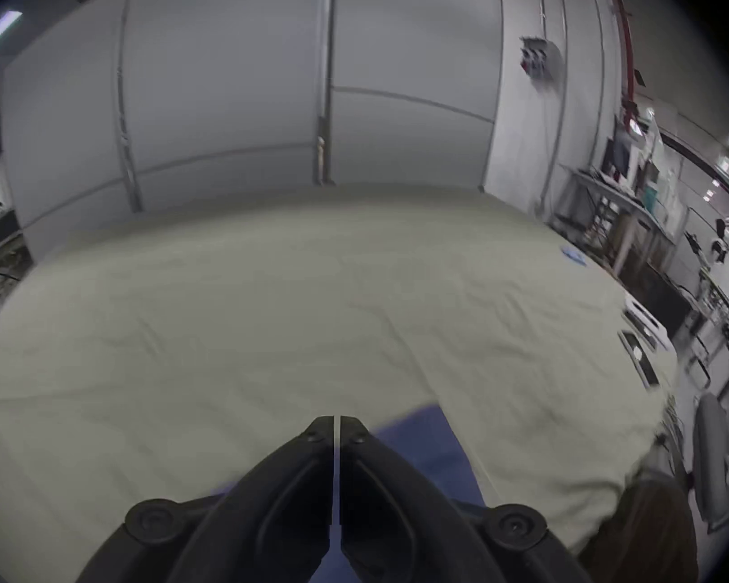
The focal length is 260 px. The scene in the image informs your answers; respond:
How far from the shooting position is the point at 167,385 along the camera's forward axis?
0.749 feet

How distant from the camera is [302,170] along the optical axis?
1230 mm

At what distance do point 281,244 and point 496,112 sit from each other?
184.9 cm

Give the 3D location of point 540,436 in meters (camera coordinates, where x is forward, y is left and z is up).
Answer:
(0.224, -0.214, -0.164)

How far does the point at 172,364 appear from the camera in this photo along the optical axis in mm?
252

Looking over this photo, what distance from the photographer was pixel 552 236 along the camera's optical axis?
751 mm

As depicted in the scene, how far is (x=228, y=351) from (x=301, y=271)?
194mm

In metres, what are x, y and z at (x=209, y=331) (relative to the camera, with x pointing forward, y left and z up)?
(0.303, 0.211, -0.053)

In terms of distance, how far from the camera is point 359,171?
4.360 feet

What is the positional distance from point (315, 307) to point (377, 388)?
6.05 inches

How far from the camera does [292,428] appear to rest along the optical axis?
0.727 ft

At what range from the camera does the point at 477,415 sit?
248mm

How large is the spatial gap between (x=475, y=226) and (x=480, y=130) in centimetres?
128.0

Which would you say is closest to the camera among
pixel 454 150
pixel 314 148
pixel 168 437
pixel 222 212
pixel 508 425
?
pixel 168 437

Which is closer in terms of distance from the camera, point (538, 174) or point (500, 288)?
point (500, 288)

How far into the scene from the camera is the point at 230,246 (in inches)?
19.40

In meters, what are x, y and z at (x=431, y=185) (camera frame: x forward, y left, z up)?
(1.065, -0.302, 0.476)

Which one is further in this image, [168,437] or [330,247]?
[330,247]

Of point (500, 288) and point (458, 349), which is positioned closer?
point (458, 349)

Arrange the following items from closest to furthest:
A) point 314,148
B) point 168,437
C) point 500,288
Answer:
point 168,437
point 500,288
point 314,148

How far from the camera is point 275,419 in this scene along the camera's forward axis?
0.739 ft

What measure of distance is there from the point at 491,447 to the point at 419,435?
8.3 centimetres

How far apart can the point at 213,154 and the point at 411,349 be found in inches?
50.31
